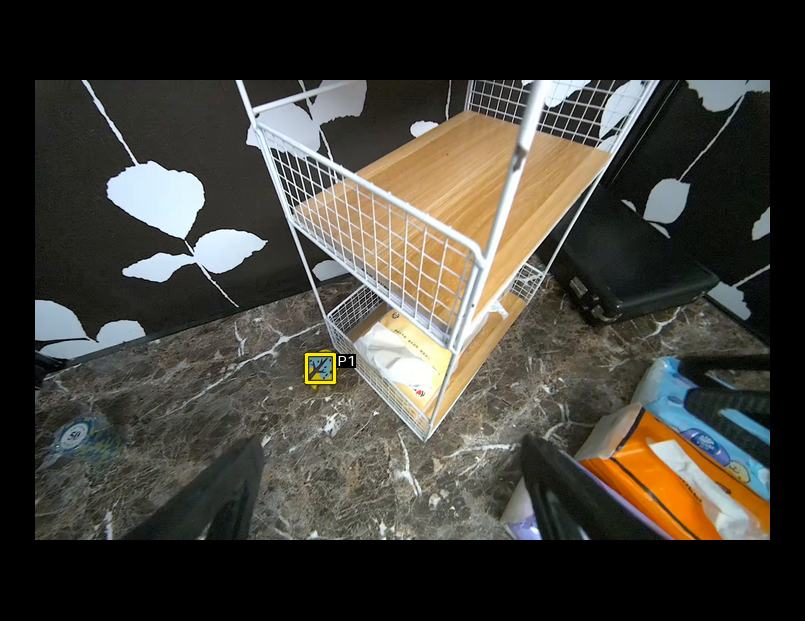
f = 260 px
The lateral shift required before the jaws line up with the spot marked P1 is twelve centimetres to the left.
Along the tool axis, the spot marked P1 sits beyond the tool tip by twenty-five centimetres.
